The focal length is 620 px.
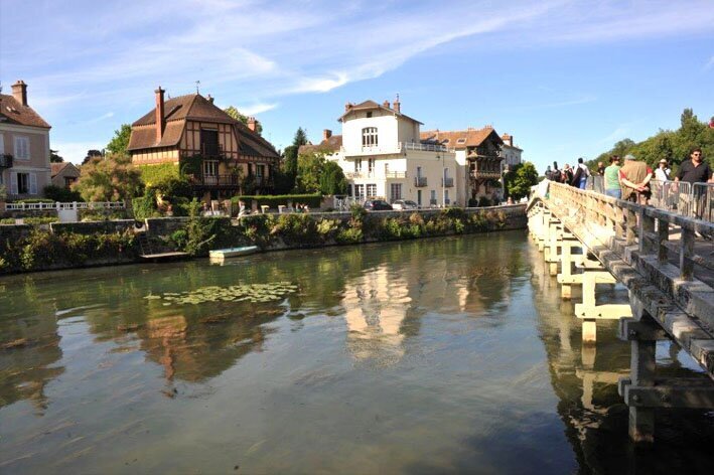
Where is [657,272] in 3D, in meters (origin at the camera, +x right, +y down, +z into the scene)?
(3.32, 0.38, 6.88)

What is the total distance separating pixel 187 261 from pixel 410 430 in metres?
25.4

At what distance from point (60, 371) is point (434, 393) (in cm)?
727

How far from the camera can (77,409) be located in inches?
388

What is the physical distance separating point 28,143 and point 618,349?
41.1 meters

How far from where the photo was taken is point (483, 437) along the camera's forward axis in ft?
27.3

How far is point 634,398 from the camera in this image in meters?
7.32

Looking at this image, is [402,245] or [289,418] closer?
[289,418]

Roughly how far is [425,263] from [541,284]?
334 inches

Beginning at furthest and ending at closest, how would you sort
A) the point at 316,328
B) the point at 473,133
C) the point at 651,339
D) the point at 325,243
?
the point at 473,133
the point at 325,243
the point at 316,328
the point at 651,339

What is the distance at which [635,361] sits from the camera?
24.8 ft

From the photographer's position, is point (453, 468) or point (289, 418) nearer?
point (453, 468)

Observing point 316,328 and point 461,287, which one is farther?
point 461,287

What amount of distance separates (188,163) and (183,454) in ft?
133

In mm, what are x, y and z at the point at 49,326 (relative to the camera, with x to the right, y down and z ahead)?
(-8125, 2357, 16453)

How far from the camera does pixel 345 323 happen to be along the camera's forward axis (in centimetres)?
1563

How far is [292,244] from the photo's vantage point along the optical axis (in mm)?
38562

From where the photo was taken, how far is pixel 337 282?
76.6 feet

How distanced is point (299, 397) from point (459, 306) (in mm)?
8304

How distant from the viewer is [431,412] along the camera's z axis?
927 cm

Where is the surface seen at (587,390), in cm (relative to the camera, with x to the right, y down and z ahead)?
(370, 247, 998)

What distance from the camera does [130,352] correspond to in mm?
13281

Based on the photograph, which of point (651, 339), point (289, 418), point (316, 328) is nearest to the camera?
point (651, 339)
